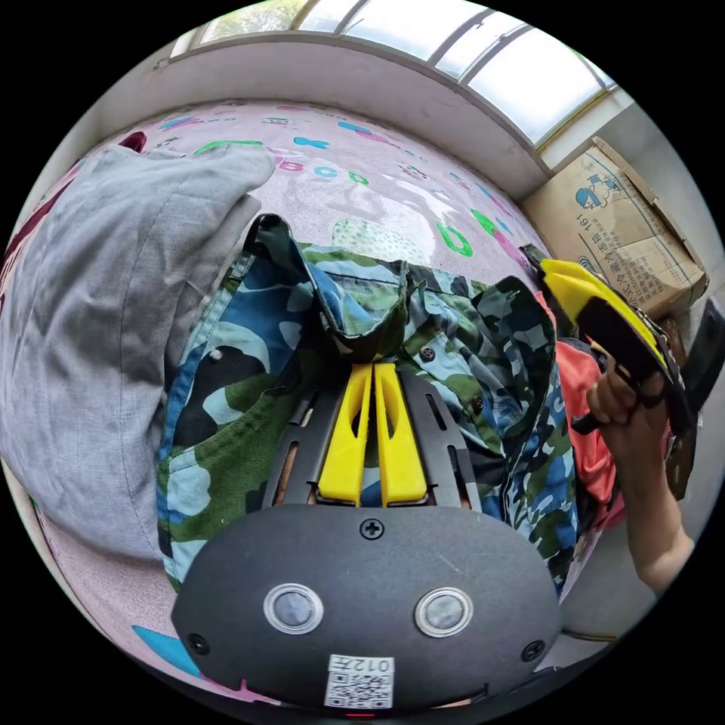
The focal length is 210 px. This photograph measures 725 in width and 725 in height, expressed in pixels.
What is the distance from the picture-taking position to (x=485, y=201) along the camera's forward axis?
671 mm

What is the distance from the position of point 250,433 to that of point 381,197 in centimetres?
43.2

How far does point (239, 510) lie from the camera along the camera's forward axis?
105 mm

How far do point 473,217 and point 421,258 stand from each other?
1.400ft

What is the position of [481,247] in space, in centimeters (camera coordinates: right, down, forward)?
(28.4, -29.7, 42.5)

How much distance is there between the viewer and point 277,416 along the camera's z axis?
139mm

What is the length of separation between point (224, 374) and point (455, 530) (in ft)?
0.487

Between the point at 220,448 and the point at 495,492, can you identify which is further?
the point at 495,492

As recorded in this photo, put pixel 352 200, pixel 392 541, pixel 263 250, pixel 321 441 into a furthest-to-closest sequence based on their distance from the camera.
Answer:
pixel 352 200 → pixel 263 250 → pixel 321 441 → pixel 392 541

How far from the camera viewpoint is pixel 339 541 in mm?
43

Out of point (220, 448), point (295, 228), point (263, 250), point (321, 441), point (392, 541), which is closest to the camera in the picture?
point (392, 541)

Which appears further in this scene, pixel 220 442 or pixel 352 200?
pixel 352 200

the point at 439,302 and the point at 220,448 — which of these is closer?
the point at 220,448

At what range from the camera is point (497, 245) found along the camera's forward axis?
486 millimetres

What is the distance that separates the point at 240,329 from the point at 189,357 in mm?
43

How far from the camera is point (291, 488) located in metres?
0.061

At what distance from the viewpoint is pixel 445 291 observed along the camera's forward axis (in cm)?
27.9

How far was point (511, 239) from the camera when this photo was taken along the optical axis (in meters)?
0.599

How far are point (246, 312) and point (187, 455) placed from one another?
4.36 inches

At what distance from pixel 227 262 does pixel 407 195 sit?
42.1cm

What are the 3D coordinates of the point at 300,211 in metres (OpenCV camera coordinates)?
(-0.089, -0.215, 0.237)

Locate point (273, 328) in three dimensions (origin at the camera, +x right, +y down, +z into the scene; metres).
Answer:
(-0.072, -0.031, 0.154)

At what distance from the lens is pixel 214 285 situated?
142 millimetres
